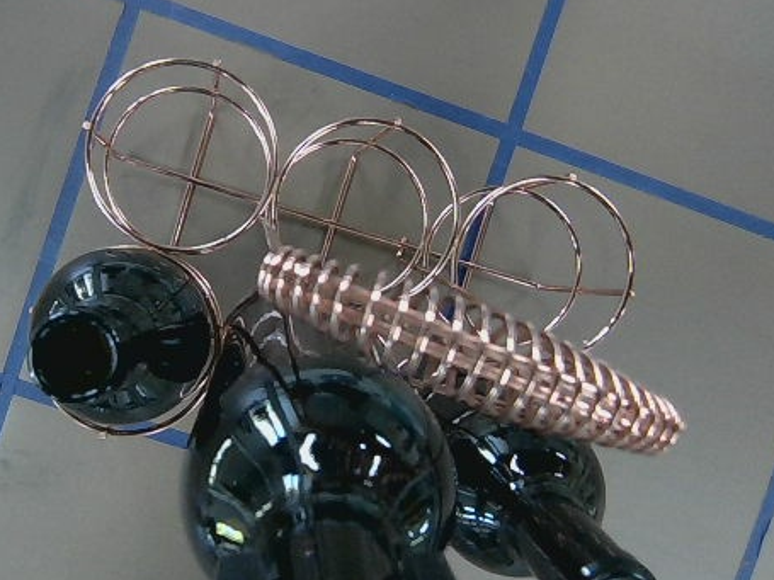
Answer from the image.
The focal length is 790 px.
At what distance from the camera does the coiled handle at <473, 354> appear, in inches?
5.9 inches
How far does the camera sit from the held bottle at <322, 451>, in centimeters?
18.4 centimeters
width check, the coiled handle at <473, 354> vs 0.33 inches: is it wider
yes
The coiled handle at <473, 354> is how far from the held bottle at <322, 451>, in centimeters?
5.0 centimeters
